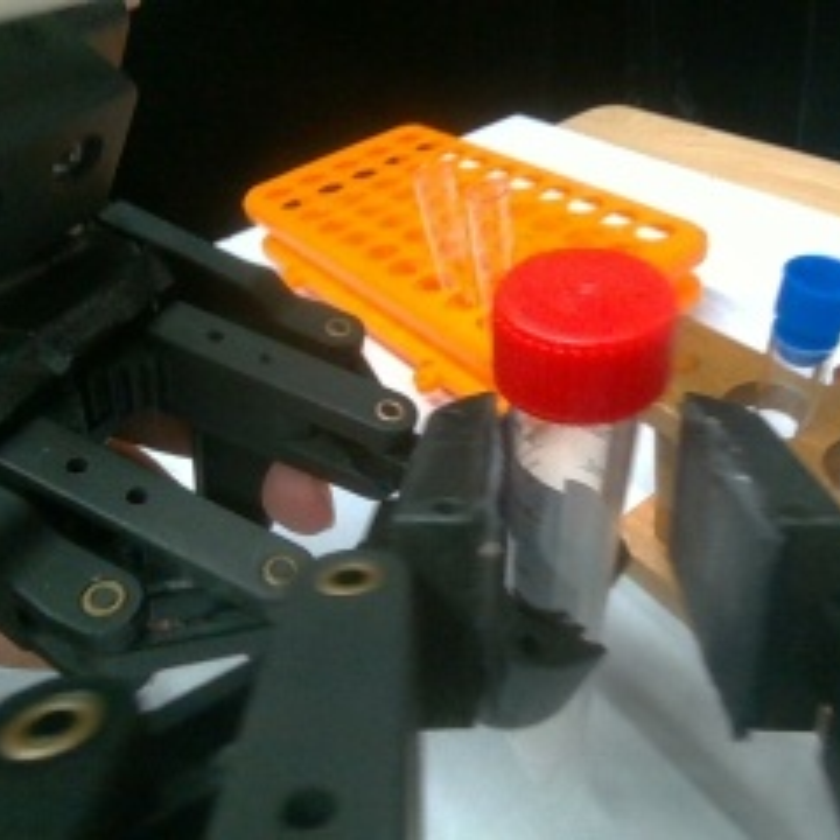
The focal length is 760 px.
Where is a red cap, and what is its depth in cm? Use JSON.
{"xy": [582, 299], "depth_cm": 6.7}
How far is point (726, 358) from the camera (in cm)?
20.0
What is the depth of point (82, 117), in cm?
8.4
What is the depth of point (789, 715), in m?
0.10
